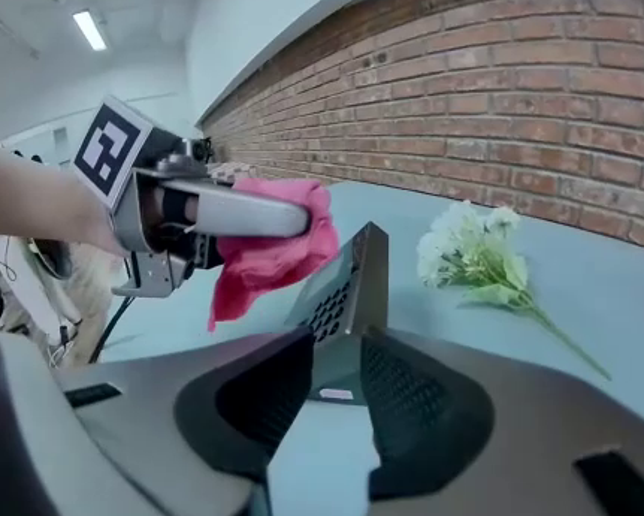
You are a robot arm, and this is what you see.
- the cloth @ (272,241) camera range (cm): 15.4
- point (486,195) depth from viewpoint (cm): 47.0
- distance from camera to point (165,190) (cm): 13.4
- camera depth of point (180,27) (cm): 206.7
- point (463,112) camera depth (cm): 41.7
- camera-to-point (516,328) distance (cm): 20.3
